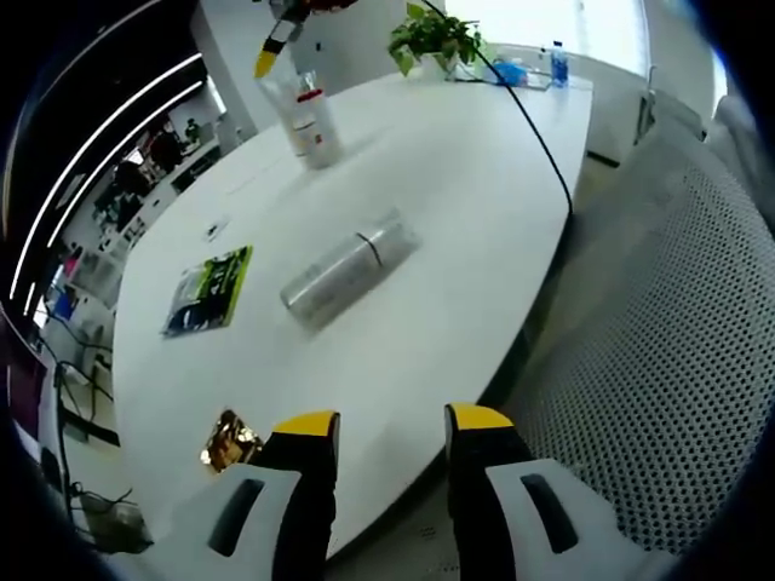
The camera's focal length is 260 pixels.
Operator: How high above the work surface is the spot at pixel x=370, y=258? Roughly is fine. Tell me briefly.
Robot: It's 2 centimetres up.
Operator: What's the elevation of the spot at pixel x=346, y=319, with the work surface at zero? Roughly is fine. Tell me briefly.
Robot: It's 0 centimetres up.
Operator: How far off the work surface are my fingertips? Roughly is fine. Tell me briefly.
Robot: The tips are 3 centimetres up.
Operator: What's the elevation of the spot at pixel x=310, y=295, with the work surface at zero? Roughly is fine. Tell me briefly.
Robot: Its height is 2 centimetres.
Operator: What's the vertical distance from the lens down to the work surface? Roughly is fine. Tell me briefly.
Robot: It's 16 centimetres up.
